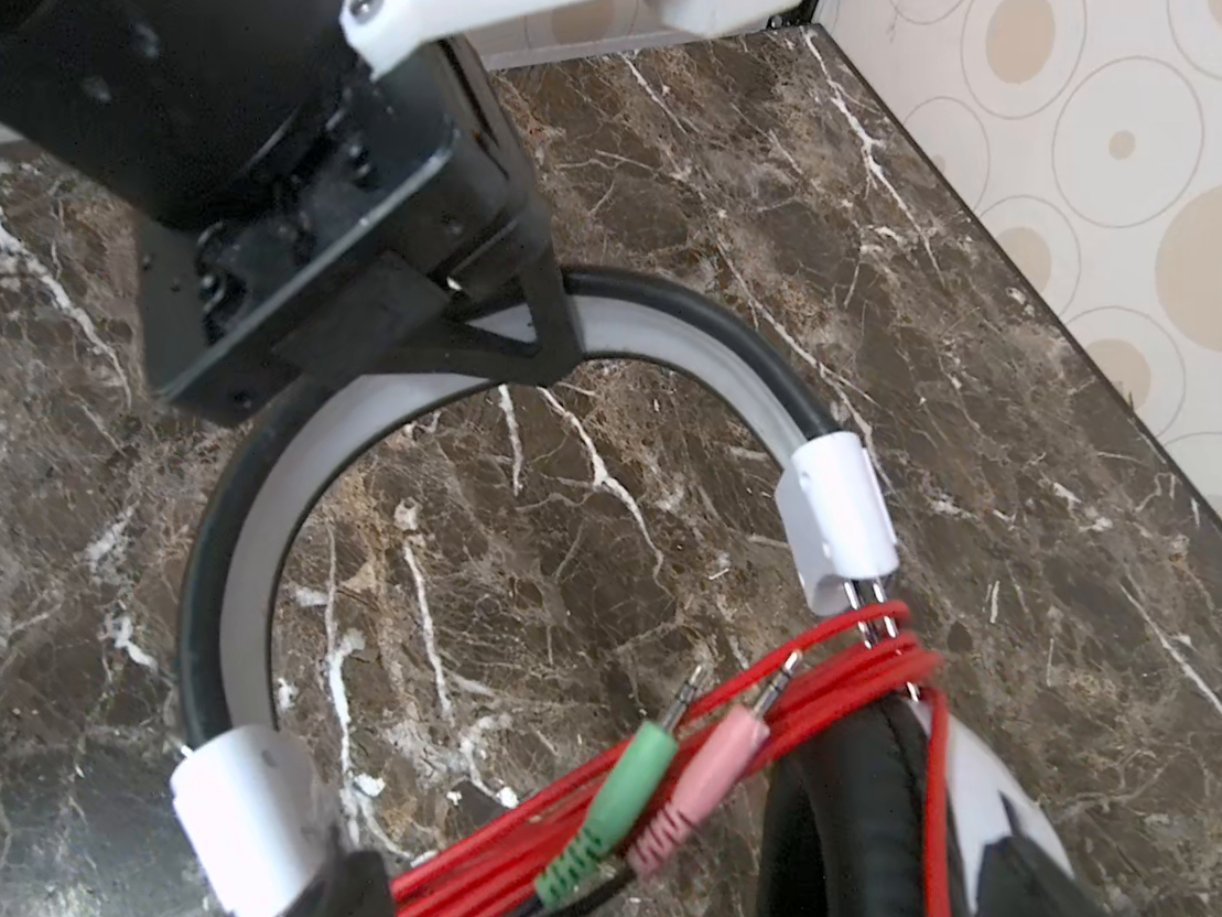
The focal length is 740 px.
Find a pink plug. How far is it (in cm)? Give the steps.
Pixel: (705, 776)
Endpoints: (638, 875), (760, 707)
Apparent size = √((760 − 638)² + (875 − 707)²) = 208 px
Real size ≈ 3.8 cm
Depth = focal length × real size / apparent size = 740 × 3.8 / 208 = 13.5 cm
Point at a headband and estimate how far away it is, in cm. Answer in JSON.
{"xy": [711, 341], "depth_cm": 20.2}
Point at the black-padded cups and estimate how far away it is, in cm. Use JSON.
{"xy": [849, 892], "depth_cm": 13.5}
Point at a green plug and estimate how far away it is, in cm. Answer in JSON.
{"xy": [617, 809], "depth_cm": 13.8}
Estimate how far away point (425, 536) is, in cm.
37.3
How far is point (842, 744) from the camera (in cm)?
14.9
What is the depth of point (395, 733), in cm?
32.9
